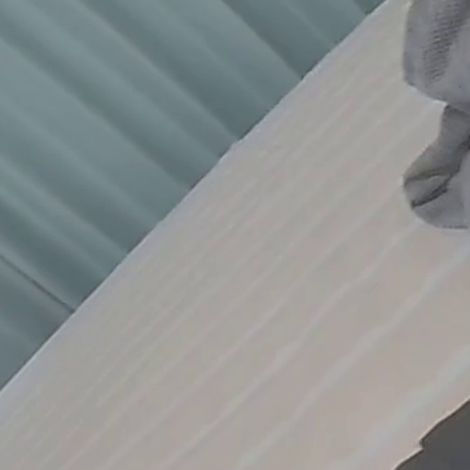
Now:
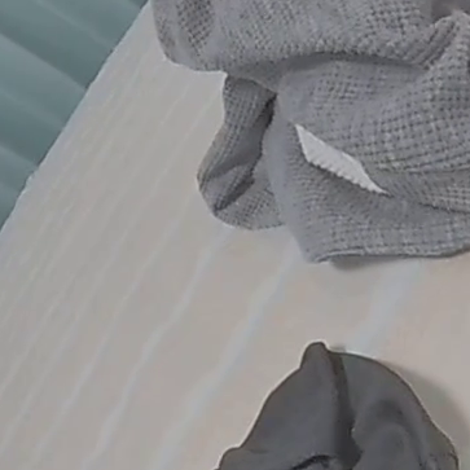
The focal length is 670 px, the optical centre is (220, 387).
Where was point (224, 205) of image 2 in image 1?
[420, 203]
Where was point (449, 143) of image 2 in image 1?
out of view
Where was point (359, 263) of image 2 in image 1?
out of view
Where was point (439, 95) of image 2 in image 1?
out of view
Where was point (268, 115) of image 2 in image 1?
out of view
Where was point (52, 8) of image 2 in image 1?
out of view
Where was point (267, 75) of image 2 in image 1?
out of view
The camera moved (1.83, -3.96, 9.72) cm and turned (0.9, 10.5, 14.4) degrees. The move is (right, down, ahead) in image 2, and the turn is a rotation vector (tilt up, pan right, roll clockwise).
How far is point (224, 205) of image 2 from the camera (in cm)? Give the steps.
In image 1: (420, 203)
Lens distortion: too large to triangulate
Depth by eye ≈ 35.1 cm
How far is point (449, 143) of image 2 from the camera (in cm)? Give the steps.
In image 1: out of view, so can't triangulate
Depth by eye ≈ 18.1 cm
